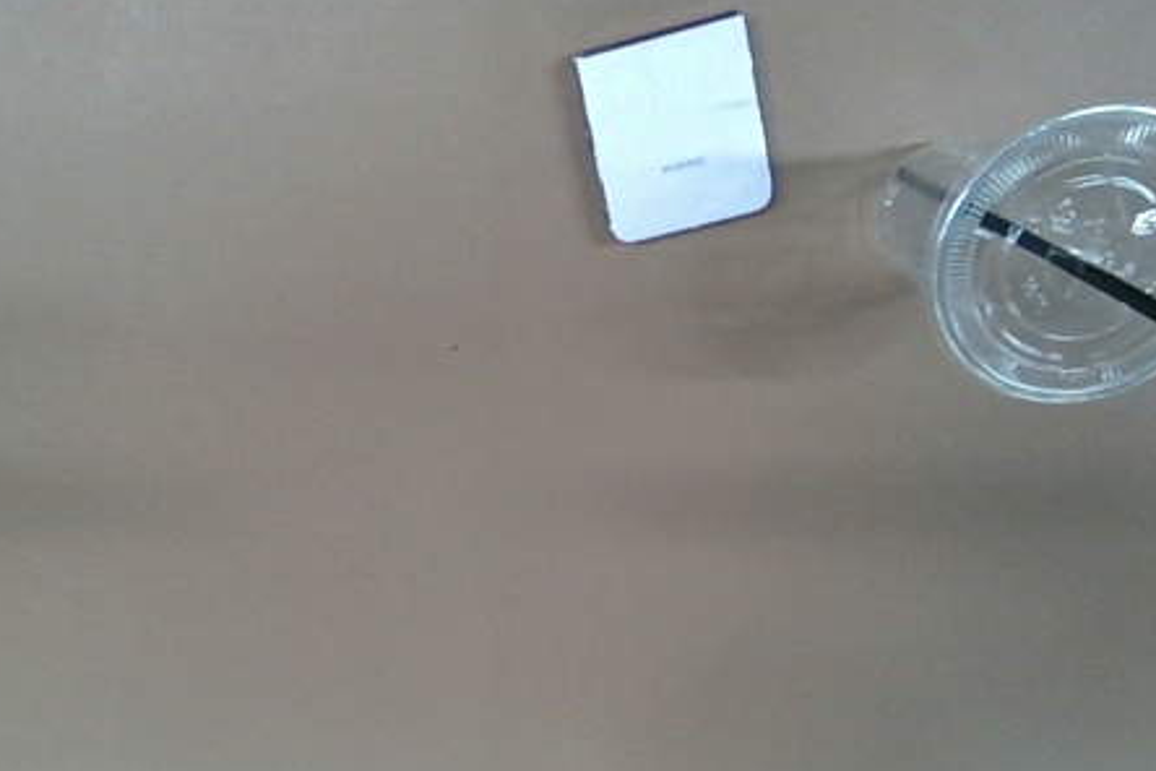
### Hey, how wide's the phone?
7.6 cm

